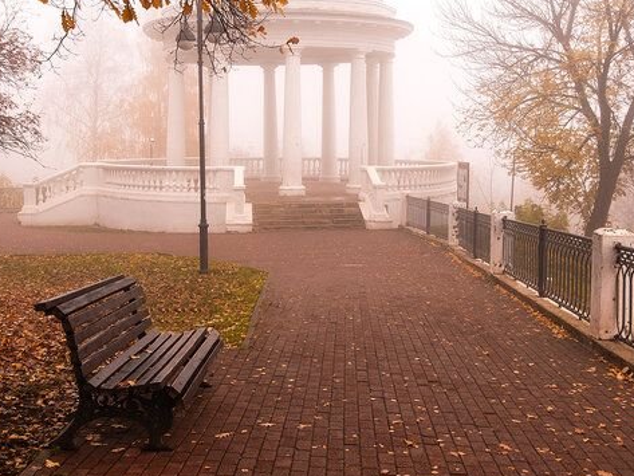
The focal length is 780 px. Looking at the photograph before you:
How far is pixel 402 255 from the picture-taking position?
55.0ft

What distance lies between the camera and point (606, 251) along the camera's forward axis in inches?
328

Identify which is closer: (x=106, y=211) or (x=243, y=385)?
(x=243, y=385)

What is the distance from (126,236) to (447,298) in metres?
12.8

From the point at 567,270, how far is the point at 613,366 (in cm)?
248

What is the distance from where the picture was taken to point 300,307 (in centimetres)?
1082

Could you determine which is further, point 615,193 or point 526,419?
point 615,193

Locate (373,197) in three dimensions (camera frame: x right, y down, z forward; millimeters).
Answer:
(1695, -1269, 23675)

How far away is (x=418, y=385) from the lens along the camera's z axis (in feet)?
22.9

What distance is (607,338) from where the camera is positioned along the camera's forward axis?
8436mm

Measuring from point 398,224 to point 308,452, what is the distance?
60.9ft

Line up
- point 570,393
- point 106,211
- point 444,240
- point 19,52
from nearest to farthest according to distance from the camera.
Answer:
point 570,393 < point 19,52 < point 444,240 < point 106,211

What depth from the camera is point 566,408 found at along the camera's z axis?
6402mm

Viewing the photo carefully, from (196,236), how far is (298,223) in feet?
10.6

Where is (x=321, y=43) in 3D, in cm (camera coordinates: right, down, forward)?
(14, -678, 2663)

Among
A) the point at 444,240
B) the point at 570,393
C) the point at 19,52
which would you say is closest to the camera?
the point at 570,393

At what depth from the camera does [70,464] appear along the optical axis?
16.5 ft

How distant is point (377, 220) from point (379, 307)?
41.7 ft

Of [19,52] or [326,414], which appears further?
[19,52]

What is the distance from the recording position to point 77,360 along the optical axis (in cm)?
496

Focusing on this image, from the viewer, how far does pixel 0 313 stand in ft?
33.4

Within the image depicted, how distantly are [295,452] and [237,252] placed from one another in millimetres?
12554

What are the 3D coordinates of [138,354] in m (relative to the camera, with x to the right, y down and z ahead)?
(-1.34, 0.86, 6.05)
